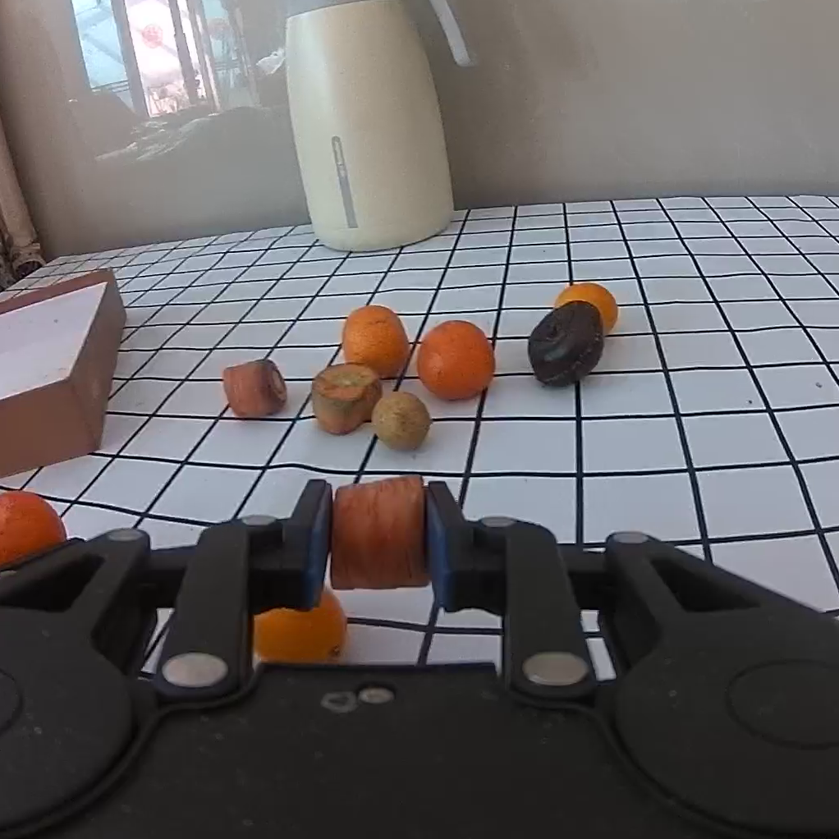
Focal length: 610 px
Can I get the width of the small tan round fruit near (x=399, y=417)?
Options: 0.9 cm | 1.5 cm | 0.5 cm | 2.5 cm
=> 2.5 cm
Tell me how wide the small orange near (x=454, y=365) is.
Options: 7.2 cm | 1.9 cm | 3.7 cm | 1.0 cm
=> 3.7 cm
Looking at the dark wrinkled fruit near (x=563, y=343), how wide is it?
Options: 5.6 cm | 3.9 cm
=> 3.9 cm
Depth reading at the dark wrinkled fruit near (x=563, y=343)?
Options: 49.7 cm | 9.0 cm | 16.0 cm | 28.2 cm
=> 28.2 cm
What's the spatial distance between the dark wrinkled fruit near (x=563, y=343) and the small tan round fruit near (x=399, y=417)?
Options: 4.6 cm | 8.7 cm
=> 8.7 cm
